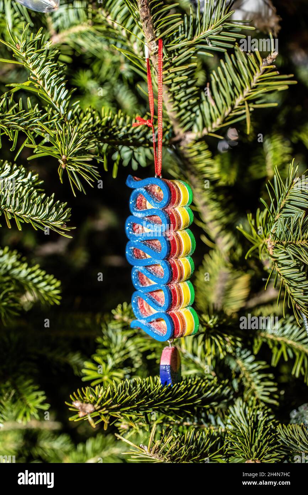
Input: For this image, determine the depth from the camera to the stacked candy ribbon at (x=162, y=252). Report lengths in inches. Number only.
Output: 13.7
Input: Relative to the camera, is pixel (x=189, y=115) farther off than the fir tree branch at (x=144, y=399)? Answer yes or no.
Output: yes
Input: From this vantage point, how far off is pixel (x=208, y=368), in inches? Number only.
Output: 15.8
